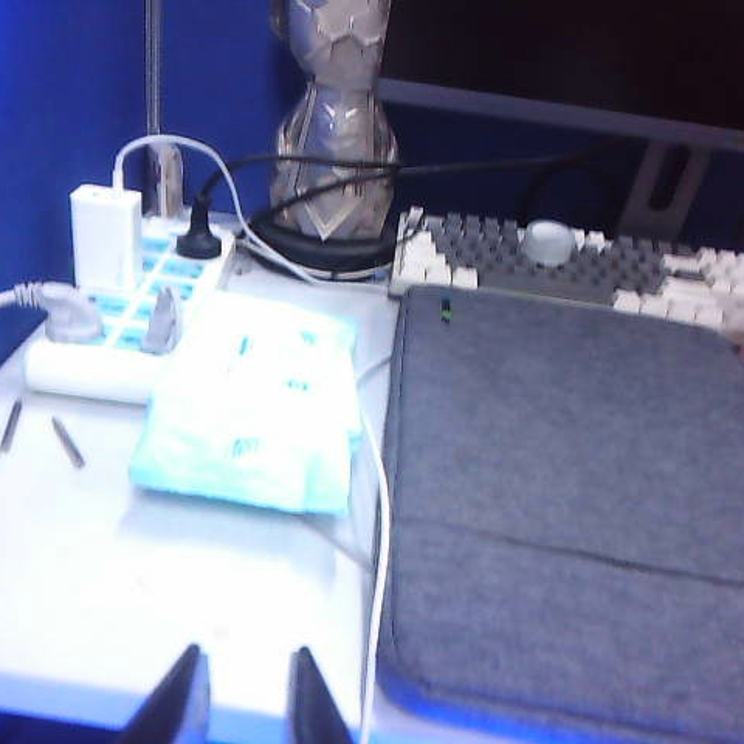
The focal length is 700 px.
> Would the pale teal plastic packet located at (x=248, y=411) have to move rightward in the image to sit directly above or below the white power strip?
No
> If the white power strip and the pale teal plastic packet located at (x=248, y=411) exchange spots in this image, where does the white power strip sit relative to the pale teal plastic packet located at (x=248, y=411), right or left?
Right
